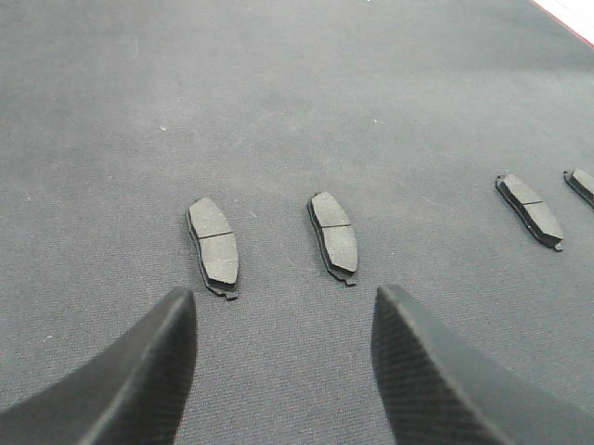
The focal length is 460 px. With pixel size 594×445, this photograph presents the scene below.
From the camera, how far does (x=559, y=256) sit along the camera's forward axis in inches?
19.73

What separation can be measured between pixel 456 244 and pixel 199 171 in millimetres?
283

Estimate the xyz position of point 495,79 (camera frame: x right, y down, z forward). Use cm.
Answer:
(34.9, -20.6, 76.9)

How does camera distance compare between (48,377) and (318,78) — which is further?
(318,78)

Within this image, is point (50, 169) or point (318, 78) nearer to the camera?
point (50, 169)

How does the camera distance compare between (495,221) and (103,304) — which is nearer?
(103,304)

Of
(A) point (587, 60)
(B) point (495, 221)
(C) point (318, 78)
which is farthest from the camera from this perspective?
(A) point (587, 60)

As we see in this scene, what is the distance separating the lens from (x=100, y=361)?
0.286ft

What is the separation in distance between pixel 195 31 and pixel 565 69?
2.193 ft

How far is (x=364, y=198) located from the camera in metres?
0.509

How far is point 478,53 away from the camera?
0.831 m

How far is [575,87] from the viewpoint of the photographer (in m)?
0.802

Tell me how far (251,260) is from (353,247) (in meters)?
0.099

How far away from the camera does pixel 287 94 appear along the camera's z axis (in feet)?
2.058

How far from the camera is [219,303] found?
0.388 m

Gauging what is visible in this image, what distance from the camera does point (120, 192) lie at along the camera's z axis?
1.483ft

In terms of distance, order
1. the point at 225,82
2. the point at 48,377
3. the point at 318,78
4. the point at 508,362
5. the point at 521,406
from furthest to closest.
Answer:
1. the point at 318,78
2. the point at 225,82
3. the point at 508,362
4. the point at 48,377
5. the point at 521,406

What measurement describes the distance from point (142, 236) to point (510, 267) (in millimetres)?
368

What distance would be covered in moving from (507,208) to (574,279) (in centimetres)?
10.3

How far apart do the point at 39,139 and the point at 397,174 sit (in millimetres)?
397

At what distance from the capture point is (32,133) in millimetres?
486

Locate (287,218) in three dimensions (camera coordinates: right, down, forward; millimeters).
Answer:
(2, 16, 468)

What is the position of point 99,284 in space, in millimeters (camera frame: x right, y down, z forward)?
(-153, 67, 381)
